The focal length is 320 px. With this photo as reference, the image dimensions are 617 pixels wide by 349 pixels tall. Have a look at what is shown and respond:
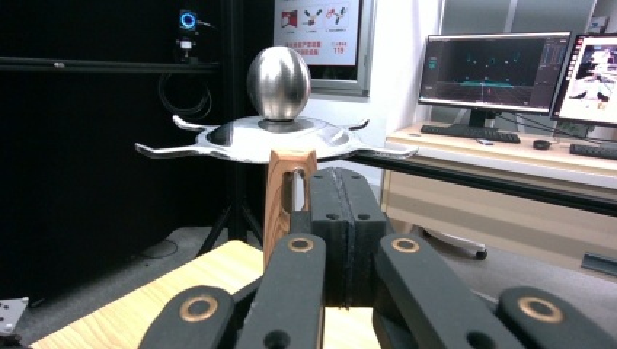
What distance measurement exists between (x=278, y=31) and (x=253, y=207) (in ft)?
3.200

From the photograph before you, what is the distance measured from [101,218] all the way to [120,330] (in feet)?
3.602

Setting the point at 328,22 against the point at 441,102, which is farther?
the point at 441,102

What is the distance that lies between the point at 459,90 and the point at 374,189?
67.0cm

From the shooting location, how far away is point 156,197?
1.630 metres

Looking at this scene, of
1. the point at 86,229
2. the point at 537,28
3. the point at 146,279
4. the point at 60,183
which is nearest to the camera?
the point at 60,183

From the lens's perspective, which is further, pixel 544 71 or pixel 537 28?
pixel 537 28

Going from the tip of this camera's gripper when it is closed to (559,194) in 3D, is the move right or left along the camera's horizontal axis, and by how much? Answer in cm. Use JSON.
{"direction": "right", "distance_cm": 71.4}

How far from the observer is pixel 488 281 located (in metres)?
1.620

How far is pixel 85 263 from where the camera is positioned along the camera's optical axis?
142.4 centimetres

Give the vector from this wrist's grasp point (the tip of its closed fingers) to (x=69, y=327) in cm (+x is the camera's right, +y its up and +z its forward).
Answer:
(-41.1, -25.3, 41.7)

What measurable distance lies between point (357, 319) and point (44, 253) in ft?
4.471

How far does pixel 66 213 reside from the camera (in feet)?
4.278

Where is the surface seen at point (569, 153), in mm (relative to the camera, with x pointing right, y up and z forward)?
(1042, 83, 1247)

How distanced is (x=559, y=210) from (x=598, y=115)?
48.1cm

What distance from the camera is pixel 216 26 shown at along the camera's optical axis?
1501mm

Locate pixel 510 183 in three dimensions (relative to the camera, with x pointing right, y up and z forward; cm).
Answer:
(62.4, -3.0, 97.0)

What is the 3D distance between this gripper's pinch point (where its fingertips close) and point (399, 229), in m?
1.886

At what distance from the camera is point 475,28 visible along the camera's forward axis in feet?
5.936

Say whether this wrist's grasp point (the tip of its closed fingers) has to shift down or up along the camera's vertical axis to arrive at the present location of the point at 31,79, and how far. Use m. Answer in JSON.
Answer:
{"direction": "up", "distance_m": 0.337}

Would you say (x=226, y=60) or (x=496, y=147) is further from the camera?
(x=226, y=60)

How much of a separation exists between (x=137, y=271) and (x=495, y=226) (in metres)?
1.726

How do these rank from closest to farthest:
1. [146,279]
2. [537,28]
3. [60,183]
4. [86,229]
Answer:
[60,183]
[86,229]
[146,279]
[537,28]

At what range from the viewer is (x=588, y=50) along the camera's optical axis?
50.77 inches

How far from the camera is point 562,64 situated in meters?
1.360

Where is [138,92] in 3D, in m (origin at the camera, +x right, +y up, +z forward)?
(-0.753, 0.366, 1.405)

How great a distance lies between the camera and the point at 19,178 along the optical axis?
1.143 meters
